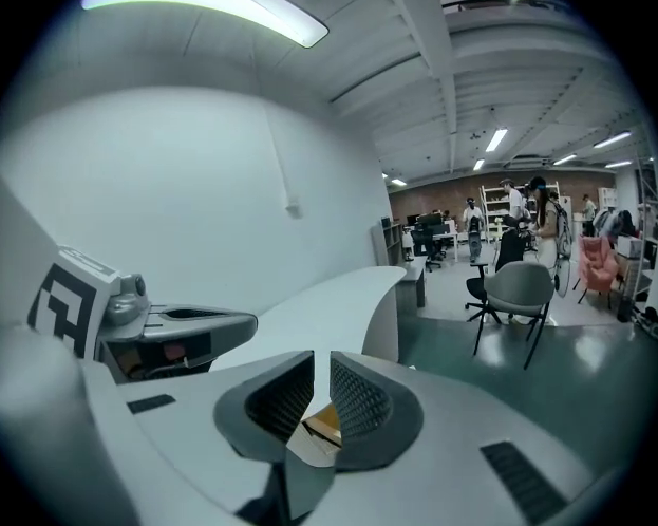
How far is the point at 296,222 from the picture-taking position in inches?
40.27

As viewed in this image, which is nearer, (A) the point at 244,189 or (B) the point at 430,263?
(A) the point at 244,189

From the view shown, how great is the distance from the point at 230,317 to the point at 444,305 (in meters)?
2.612

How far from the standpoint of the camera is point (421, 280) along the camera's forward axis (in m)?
2.034

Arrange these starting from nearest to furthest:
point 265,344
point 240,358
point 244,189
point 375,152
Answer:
point 240,358, point 265,344, point 244,189, point 375,152

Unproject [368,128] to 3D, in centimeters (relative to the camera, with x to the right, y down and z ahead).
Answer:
(62.9, -213.8, 212.0)

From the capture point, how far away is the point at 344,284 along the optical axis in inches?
38.74

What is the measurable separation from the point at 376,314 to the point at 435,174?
586.4cm

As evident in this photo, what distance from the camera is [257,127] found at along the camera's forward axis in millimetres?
799

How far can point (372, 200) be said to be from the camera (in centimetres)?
190.7

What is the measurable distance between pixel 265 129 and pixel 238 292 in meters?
1.032

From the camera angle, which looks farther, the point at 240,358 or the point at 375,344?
the point at 375,344

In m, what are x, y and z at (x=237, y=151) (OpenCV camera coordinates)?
(-0.500, -0.625, 0.719)

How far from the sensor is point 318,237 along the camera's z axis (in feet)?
3.828

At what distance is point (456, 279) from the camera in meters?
2.622

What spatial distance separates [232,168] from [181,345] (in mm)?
932

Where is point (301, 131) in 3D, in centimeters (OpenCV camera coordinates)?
(-20.9, -105.2, 107.9)

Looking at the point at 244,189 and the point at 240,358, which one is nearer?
the point at 240,358

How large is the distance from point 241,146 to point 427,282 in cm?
336.5

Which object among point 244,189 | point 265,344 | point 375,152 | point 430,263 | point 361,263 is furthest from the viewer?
point 430,263

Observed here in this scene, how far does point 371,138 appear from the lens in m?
2.149

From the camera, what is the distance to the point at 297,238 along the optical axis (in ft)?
3.360

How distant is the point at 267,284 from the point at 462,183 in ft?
20.088
